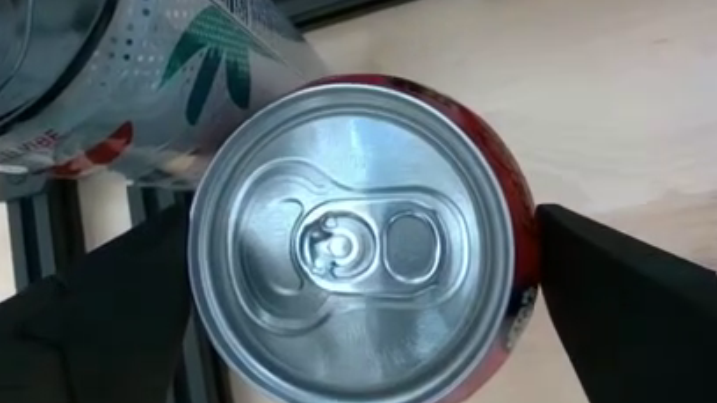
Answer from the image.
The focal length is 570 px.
Query: Compute the depth of the red can in camera coordinates. A rough figure will do.
Result: 9 cm or so.
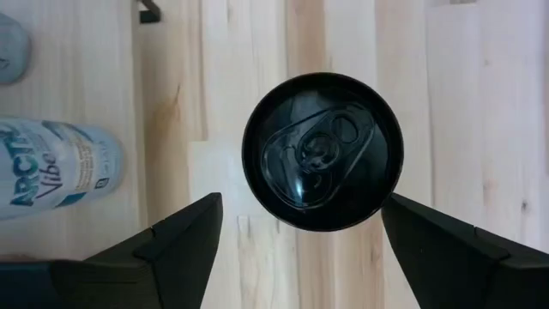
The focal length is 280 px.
Query: Compute the depth of the can located at (323, 152) in camera coordinates. A rough figure will do.
Result: 10 cm or so.
